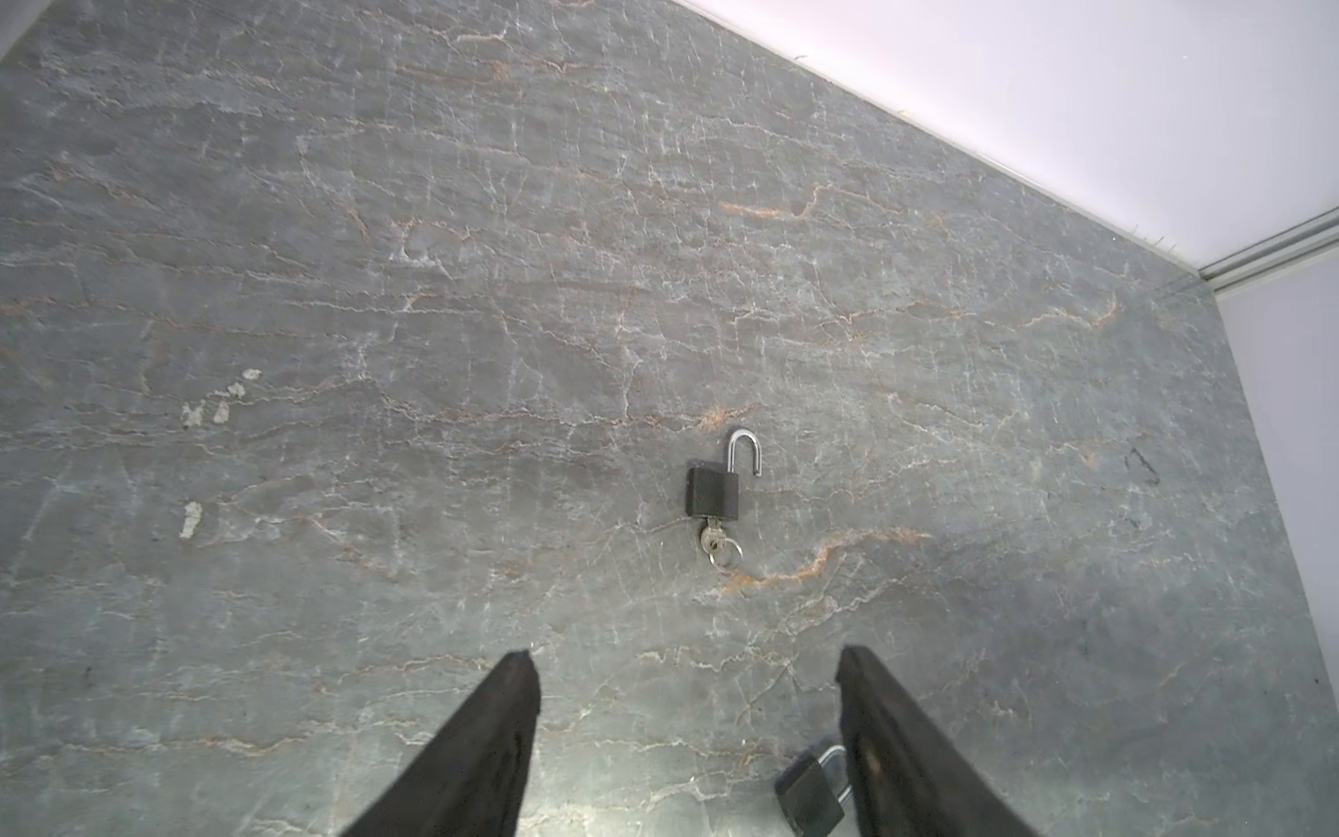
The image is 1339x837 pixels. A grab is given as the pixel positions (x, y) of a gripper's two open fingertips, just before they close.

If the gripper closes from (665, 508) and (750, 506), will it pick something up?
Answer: Yes

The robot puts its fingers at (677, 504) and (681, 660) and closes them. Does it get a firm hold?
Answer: No

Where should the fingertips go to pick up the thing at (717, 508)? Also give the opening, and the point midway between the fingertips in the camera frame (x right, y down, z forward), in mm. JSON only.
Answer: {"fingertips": [[669, 511], [747, 509]], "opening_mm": 54, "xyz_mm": [20, 58, 297]}

